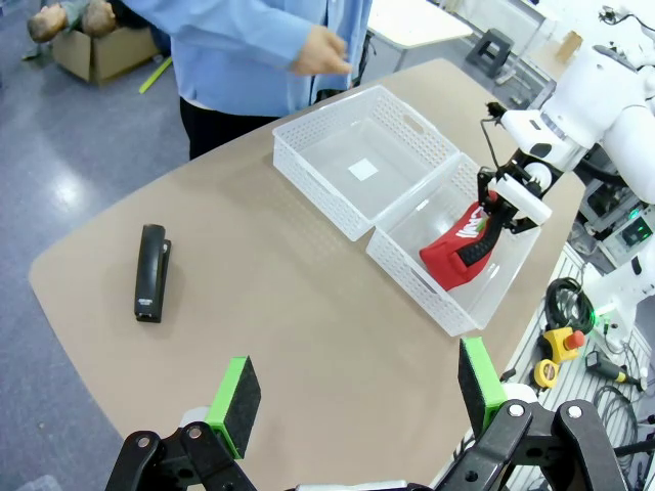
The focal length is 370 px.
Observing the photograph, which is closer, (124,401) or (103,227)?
(124,401)

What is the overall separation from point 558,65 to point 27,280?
2.956 meters

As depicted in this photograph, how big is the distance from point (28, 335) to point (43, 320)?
9.1 centimetres

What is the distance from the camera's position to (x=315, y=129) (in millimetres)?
631

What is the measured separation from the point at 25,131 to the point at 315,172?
6.583 feet

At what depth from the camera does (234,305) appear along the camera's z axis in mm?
476

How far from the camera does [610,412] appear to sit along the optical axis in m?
0.701

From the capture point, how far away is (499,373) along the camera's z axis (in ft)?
1.744

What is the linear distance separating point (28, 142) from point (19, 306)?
0.961 metres

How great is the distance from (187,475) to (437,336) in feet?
1.628

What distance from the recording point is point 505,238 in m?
0.682

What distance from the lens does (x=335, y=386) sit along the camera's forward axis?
460mm

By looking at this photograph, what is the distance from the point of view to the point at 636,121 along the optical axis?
310 millimetres

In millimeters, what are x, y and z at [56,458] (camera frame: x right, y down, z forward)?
(-939, 717, 883)

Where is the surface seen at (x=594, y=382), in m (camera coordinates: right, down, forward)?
(0.683, 0.337, 0.742)

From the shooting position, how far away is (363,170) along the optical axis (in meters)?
0.663

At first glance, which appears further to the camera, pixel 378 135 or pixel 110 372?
pixel 378 135

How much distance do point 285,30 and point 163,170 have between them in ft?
4.527

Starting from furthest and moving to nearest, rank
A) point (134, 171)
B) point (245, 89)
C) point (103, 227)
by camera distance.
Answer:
point (134, 171), point (245, 89), point (103, 227)

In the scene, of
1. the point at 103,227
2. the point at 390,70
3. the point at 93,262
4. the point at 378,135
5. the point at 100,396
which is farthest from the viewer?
the point at 390,70

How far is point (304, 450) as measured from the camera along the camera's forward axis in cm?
40.7

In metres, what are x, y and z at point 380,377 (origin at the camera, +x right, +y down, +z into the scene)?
(0.070, 0.172, 0.482)

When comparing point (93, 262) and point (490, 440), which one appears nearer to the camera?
point (490, 440)
